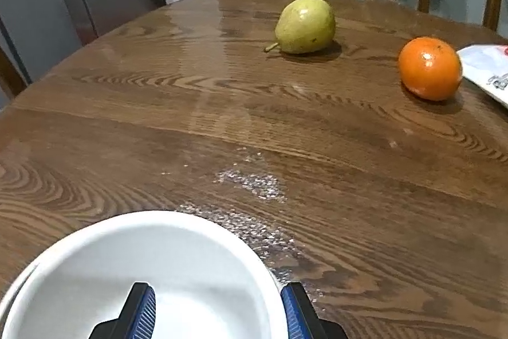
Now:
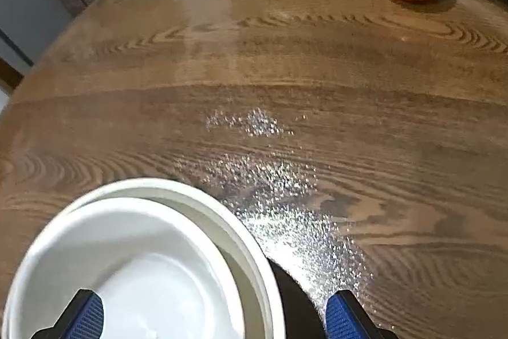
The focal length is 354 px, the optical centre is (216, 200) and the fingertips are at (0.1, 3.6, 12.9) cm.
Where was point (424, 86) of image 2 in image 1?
[425, 181]
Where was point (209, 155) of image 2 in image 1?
[219, 209]
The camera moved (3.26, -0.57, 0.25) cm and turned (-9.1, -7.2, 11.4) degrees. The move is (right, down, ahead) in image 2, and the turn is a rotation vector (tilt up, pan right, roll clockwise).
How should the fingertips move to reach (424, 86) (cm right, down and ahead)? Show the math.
Same point in image 1: (425, 181)
Lens distortion: noticeable, but triangulation still works here
Without the rotation = (425, 181) rotated by (9.1, 7.2, -11.4) degrees = (483, 68)
Shift in x = 483 - 424 = 59 px
Pixels from centre = 483 - 216 = 267 px
Depth = (focal length * move right - pixels from centre * move ahead) / shift = (354 * 3.26 - 267 * 0.25) / 59 = (1154.04 - 66.75) / 59 = 1087.29 / 59 = 18.4 cm
Right of the camera ≈ 12.9 cm
Down from the camera ≈ -7.0 cm
From the fingertips = (right, down, depth) - fingertips = (12.9, -7.0, 18.4) - (0.1, 3.6, 12.9) = (12.8, -10.6, 5.5) cm
Between the fingers? no
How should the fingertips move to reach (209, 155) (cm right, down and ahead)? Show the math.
Same point in image 1: (219, 209)
Lens distortion: small
Without the rotation = (219, 209) rotated by (9.1, 7.2, -11.4) degrees = (260, 147)
Shift in x = 260 - 209 = 51 px
Pixels from centre = 260 - 216 = 44 px
Depth = (focal length * move right - pixels from centre * move ahead) / shift = (354 * 3.26 - 44 * 0.25) / 51 = (1154.04 - 11) / 51 = 1143.04 / 51 = 22.4 cm
Right of the camera = (x - centre x) * depth / focal length = (209 - 216) * 22.4 / 354 = -0.4 cm
Down from the camera = (y - centre y) * depth / focal length = (155 - 200) * 22.4 / 354 = -2.8 cm
From the fingertips = (right, down, depth) - fingertips = (-0.4, -2.8, 22.4) - (0.1, 3.6, 12.9) = (-0.5, -6.4, 9.5) cm
Between the fingers? no
